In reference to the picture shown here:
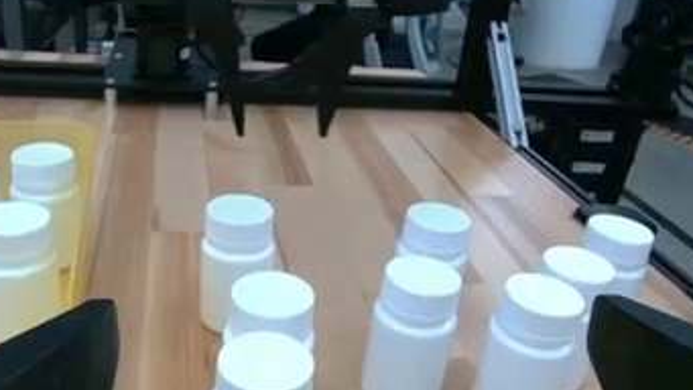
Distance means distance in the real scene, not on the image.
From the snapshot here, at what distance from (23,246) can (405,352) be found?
0.19 m

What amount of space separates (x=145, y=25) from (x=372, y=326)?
1.639 feet

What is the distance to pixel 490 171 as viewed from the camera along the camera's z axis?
63.5cm

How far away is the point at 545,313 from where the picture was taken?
0.29m

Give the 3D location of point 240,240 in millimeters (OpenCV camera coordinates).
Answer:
(-55, 24, 339)

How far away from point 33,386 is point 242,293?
198mm

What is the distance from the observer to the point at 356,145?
2.160 feet

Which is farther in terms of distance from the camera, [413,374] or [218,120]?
[218,120]

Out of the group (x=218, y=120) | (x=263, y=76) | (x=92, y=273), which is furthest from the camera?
(x=263, y=76)

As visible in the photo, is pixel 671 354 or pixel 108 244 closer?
pixel 671 354

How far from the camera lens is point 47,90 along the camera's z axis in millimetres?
695

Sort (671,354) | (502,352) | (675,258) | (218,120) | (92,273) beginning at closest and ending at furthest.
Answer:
(671,354) → (502,352) → (92,273) → (675,258) → (218,120)

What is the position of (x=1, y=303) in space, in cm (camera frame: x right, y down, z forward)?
(-16.6, 5.2, 30.3)

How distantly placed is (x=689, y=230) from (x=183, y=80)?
2189mm

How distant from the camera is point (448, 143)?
27.34 inches

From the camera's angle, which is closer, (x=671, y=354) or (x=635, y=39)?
(x=671, y=354)

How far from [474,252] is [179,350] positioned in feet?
0.77

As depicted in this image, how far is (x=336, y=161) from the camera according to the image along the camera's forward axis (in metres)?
0.61

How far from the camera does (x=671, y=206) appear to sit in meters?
2.59

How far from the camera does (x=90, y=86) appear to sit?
0.70m

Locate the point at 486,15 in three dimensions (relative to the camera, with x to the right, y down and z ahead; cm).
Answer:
(15.5, -20.1, 75.6)

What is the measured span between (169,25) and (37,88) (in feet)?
0.52

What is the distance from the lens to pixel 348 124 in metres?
0.71
